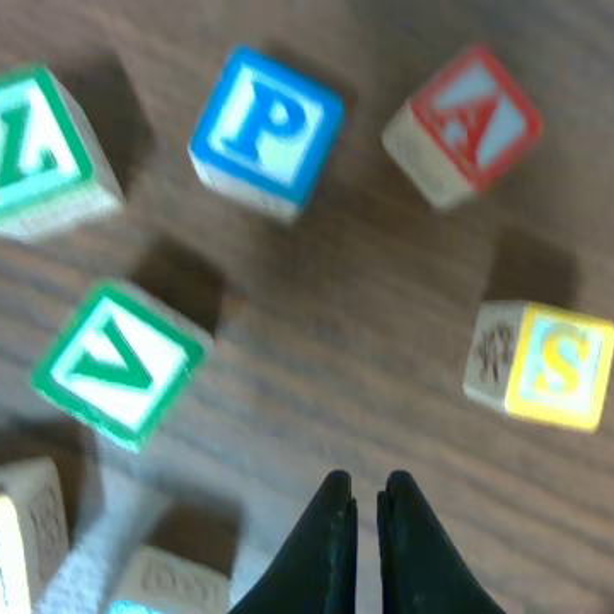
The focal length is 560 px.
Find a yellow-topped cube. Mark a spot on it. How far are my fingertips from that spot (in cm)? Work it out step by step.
Where the fingertips would meet: at (356, 503), depth ≈ 9.5 cm
Yellow-topped cube: at (538, 369), depth ≈ 15.3 cm
Forward = object depth - fingertip depth = 15.3 - 9.5 = 5.8 cm
Right of the fingertips ≈ 5.0 cm
Down from the fingertips ≈ -1.7 cm
Straight-line distance = sqrt(forward^2 + right^2 + down^2) = sqrt(5.8^2 + 5.0^2 + (-1.7)^2) = 7.8 cm
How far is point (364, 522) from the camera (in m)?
0.17
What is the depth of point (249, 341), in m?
0.17
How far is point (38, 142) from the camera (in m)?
0.13
